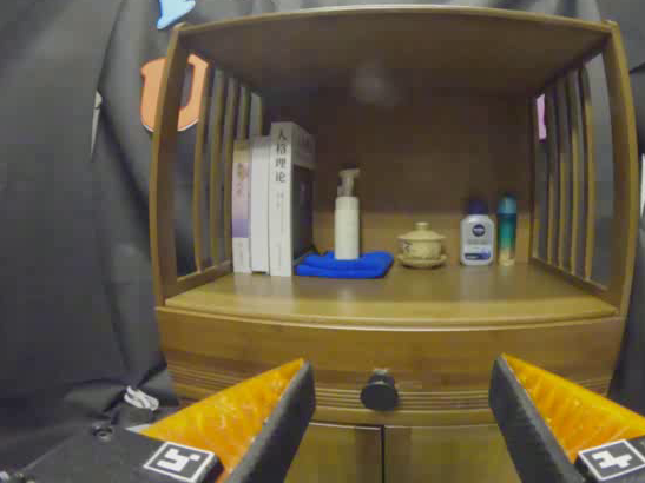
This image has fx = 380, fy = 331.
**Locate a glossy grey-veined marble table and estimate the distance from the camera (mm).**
not in the image

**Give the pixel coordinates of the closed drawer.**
column 394, row 369

